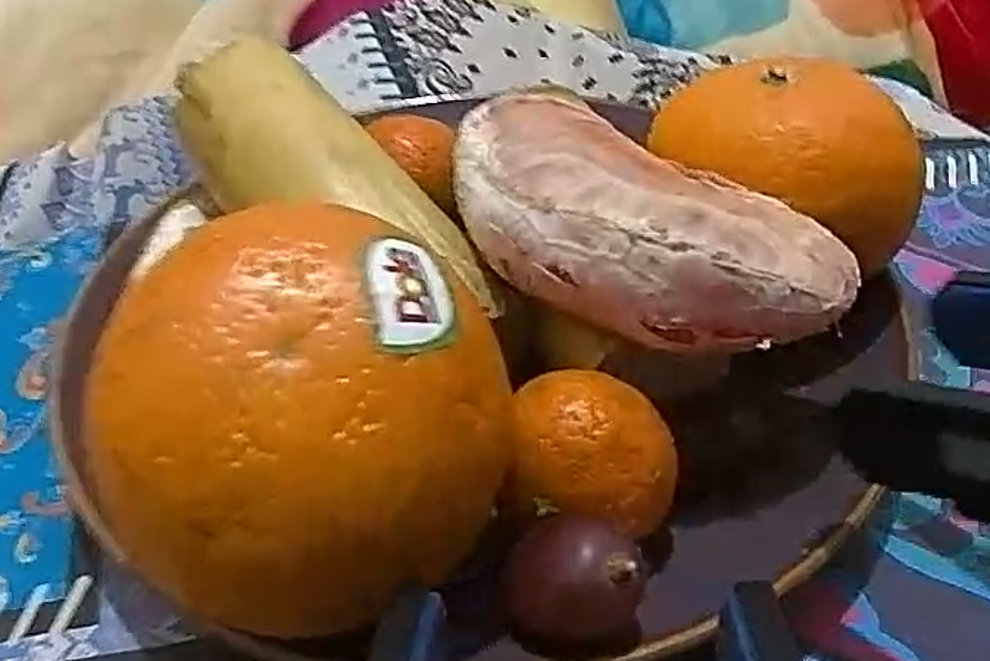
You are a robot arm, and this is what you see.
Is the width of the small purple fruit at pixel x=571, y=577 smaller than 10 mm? nope
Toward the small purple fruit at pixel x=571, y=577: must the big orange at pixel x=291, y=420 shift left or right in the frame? right
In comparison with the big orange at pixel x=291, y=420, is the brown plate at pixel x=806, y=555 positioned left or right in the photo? right
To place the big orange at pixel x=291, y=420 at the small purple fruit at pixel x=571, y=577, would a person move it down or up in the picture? down
